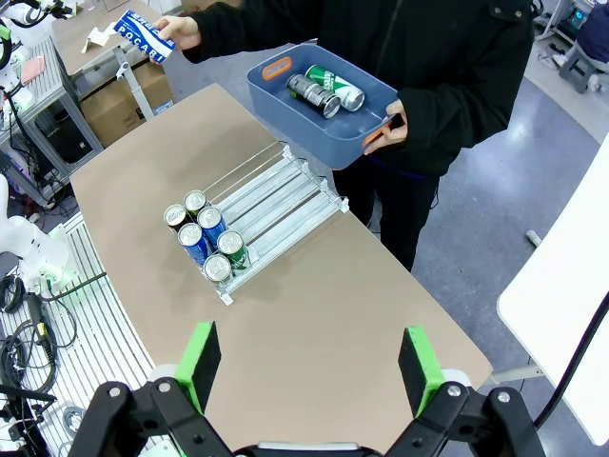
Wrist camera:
Q1. Please report the distance between the lens and point [337, 376]. Reply in plain English.
A1. The z-distance from the camera to point [337, 376] is 0.682 m.

Q2. Please report the distance between the lens and point [488, 171]. Reply in plain English.
A2. The z-distance from the camera to point [488, 171] is 1.981 m.

Q3. Please report the distance between the lens and point [88, 209]. Reply in plain English.
A3. The z-distance from the camera to point [88, 209] is 0.869 m.

Q4. Please report the distance between the lens and point [411, 93]. Reply in plain English.
A4. The z-distance from the camera to point [411, 93] is 0.579 m.

